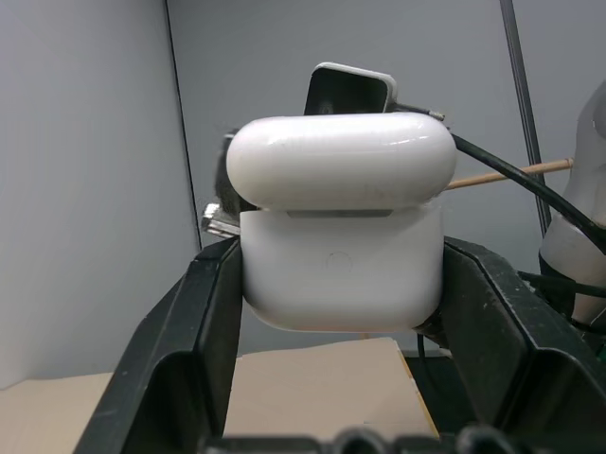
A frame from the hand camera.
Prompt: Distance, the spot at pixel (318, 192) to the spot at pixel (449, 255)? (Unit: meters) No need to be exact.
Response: It comes to 0.04 m.

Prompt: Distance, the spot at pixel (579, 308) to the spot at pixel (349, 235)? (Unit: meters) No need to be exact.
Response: It comes to 0.26 m.

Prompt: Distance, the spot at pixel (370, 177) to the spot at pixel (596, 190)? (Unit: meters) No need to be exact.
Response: It comes to 0.24 m.

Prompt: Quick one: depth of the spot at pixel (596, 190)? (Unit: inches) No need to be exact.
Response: Roughly 9 in from the viewpoint.

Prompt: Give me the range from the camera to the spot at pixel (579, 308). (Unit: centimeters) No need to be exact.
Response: About 26 cm.

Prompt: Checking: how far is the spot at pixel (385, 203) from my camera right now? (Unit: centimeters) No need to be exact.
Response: Its depth is about 8 cm.

